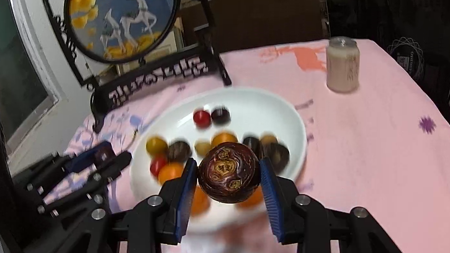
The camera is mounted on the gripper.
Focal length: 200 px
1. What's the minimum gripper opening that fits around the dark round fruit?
It's about 38 mm across.
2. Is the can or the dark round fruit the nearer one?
That's the dark round fruit.
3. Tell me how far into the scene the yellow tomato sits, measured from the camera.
The depth is 282 mm.
